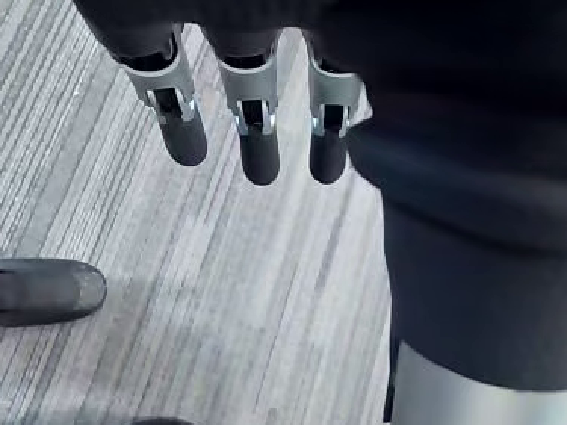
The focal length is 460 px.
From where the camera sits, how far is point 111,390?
50.8 centimetres

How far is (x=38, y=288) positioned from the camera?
0.47 meters

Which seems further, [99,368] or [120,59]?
[99,368]

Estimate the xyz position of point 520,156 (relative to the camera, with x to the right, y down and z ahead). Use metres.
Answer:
(0.030, -0.007, 0.054)

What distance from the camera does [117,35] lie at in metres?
0.10

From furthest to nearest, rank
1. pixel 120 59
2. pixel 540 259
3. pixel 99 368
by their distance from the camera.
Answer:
pixel 99 368 > pixel 120 59 > pixel 540 259

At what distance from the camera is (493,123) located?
5.6cm

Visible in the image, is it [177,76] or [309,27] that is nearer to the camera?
[309,27]

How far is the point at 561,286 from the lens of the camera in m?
0.06

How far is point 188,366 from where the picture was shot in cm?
53.7

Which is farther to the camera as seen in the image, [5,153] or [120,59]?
[5,153]

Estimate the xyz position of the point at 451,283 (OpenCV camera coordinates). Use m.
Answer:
(0.025, 0.011, 0.065)

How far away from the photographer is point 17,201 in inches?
19.93

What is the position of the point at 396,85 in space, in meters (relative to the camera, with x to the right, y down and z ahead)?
(0.016, -0.018, 0.064)

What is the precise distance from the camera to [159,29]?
0.315ft

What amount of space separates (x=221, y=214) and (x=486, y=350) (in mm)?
522

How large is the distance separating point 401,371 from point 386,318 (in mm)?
598

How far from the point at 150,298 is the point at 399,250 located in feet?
1.64

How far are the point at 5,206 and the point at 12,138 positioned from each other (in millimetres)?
70

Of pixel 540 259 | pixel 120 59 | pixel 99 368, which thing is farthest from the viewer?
pixel 99 368

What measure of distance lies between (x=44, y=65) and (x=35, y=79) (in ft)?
0.06

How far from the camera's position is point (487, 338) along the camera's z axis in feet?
0.21
